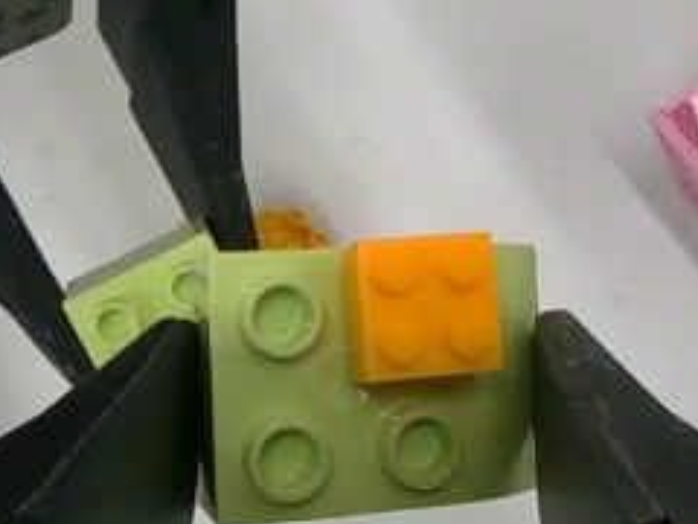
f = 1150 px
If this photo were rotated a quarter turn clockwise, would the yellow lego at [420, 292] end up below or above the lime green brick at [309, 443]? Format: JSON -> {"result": "below"}
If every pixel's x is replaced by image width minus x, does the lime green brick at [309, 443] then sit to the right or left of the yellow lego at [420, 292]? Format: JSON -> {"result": "right"}
